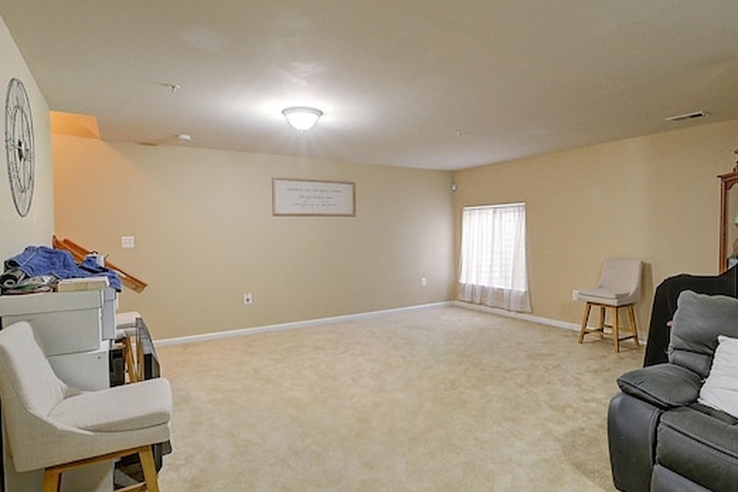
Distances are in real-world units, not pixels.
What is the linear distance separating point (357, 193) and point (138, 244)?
277 cm

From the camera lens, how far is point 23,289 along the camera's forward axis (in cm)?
193

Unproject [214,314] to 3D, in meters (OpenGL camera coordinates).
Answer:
(-1.80, -0.80, -5.03)

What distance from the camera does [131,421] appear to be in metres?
1.59

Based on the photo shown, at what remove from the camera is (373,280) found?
6.15m

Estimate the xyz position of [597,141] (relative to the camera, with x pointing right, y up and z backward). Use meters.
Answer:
(2.51, 1.15, -4.53)

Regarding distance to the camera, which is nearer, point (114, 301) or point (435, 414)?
point (114, 301)

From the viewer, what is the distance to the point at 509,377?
3542 mm

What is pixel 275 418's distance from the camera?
2.89m

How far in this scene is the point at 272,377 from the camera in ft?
12.1

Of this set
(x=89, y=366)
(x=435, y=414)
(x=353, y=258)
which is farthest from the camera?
(x=353, y=258)

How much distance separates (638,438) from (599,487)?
0.39 metres

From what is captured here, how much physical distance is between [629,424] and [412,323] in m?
3.81

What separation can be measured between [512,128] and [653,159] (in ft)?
5.47

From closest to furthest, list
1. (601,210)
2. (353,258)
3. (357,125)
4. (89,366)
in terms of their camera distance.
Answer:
1. (89,366)
2. (357,125)
3. (601,210)
4. (353,258)

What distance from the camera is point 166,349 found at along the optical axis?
15.2 feet

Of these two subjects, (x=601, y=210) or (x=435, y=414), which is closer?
(x=435, y=414)

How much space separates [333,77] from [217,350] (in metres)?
3.16

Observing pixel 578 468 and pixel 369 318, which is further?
pixel 369 318

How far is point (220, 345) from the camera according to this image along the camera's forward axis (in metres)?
4.74

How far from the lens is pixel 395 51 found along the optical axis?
7.48ft

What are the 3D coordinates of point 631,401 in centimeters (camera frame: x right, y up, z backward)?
(121, -72, -190)

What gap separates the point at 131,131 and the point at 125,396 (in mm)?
3102
